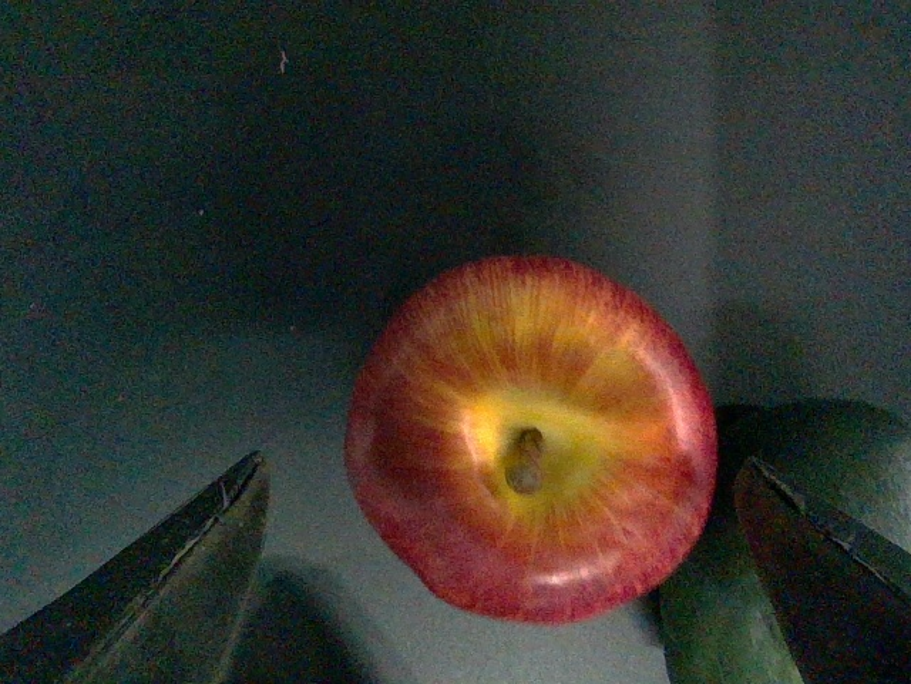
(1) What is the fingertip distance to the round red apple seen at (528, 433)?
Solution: 9 millimetres.
